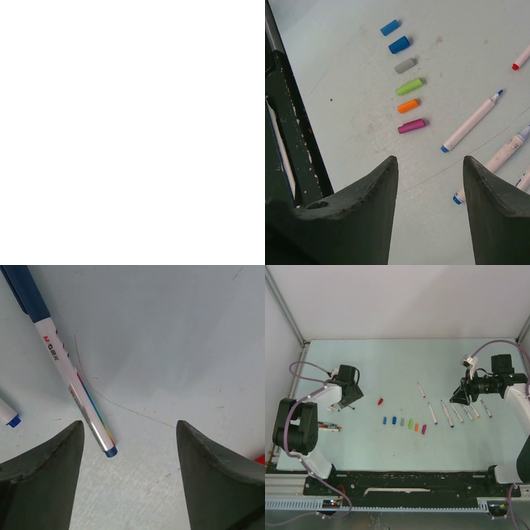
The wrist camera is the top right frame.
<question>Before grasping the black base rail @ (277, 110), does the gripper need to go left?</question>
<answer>yep</answer>
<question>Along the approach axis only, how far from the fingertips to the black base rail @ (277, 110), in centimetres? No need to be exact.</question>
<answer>approx. 24 centimetres</answer>
